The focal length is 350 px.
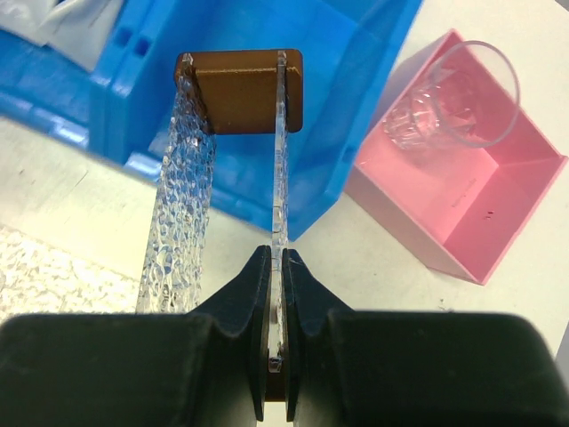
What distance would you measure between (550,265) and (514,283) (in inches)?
2.29

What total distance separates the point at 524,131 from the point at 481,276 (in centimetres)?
14.5

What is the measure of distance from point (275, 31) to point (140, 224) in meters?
0.21

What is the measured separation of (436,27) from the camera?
369 millimetres

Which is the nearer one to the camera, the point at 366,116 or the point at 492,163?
the point at 366,116

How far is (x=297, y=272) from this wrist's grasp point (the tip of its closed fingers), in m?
0.04

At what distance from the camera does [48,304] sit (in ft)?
0.94

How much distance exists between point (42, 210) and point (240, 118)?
186 millimetres

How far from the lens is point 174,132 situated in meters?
0.18

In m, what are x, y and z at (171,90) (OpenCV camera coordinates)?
(-0.088, -0.096, 0.275)

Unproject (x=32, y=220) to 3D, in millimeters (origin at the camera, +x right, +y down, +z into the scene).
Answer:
(-204, 6, 282)

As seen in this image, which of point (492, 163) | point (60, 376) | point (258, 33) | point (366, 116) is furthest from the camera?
point (492, 163)

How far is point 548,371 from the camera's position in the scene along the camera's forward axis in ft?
0.10

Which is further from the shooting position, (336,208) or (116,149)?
(336,208)

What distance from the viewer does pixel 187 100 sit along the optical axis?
199 mm

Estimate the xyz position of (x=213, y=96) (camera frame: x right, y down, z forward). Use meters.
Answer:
(-0.043, -0.072, 0.216)

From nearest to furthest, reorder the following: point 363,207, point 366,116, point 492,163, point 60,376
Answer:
point 60,376
point 366,116
point 363,207
point 492,163

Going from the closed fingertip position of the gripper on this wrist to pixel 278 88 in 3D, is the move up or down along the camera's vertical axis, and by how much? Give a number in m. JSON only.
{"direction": "up", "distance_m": 0.087}

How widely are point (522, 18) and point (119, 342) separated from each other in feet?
1.71

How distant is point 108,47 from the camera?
0.629 ft

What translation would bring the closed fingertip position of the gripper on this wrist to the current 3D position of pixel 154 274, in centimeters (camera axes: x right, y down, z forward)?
(-5.2, 0.8, 0.1)

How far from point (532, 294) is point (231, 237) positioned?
1.199 feet

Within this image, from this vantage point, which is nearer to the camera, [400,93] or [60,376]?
[60,376]

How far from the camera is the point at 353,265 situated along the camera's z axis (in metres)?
0.35

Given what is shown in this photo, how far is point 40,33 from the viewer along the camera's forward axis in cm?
26.4

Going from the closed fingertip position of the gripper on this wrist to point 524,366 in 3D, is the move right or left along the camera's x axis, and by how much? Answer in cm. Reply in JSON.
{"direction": "right", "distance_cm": 2.4}

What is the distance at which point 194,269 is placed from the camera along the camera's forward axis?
196 millimetres
